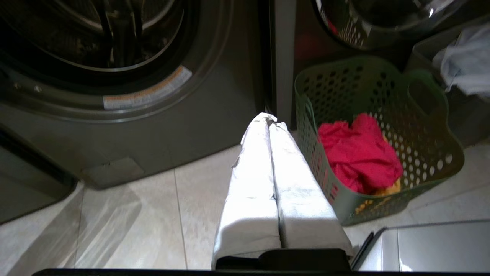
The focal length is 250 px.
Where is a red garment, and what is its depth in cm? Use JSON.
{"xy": [361, 154], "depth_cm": 61.9}
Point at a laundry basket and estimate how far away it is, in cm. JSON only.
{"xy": [347, 87], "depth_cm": 75.0}
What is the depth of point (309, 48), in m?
0.656
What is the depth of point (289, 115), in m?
0.861
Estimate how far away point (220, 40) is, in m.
0.591
